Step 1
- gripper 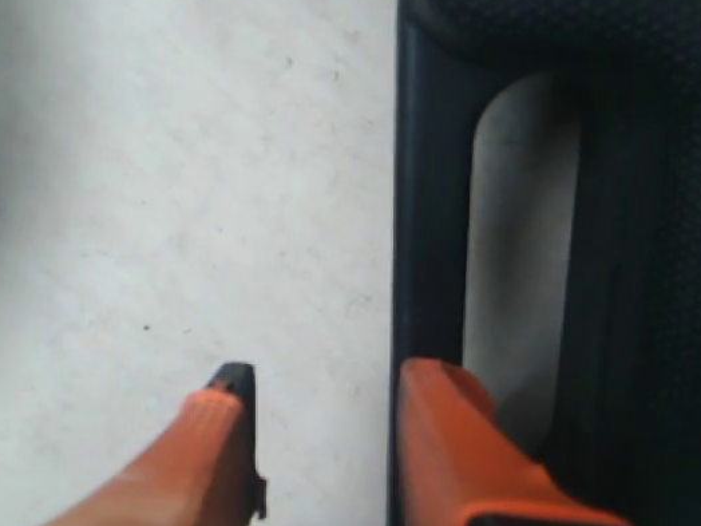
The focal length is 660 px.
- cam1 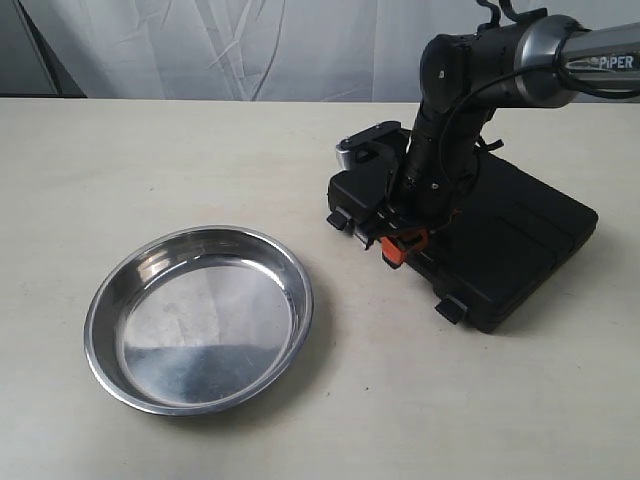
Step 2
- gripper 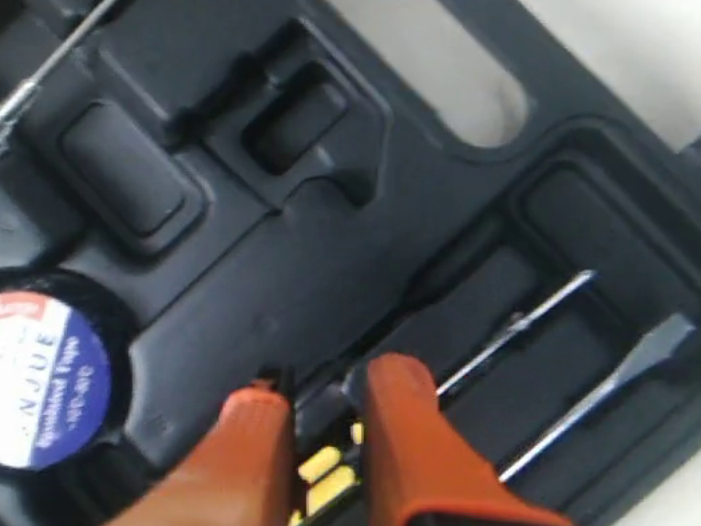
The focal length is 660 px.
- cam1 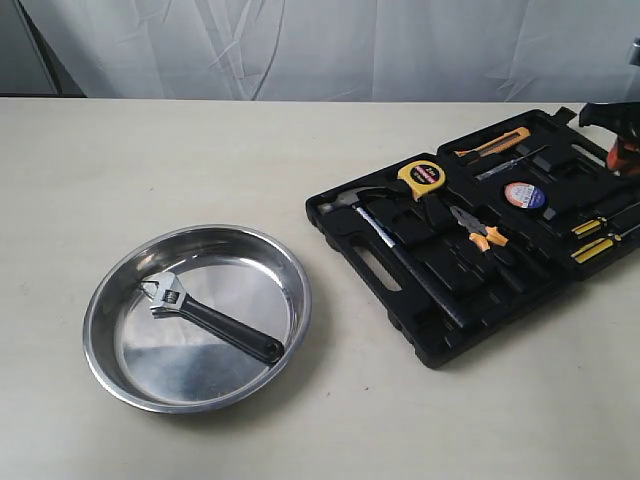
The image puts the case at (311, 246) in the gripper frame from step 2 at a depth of 18.5 cm.
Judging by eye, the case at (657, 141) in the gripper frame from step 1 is 9.8 cm from the camera.
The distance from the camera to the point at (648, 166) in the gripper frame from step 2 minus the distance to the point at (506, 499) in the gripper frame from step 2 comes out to 9.6 cm.
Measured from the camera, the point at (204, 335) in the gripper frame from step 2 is 18.9 cm away.
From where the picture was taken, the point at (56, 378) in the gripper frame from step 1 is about 16.3 cm away.
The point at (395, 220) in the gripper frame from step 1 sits 11.4 cm from the camera.
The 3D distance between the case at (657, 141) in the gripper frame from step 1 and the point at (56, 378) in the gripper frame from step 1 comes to 14.2 cm.
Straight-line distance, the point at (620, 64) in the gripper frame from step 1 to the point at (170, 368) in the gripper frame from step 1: 11.8 cm.
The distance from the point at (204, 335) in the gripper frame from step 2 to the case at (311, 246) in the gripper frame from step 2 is 4.0 cm.
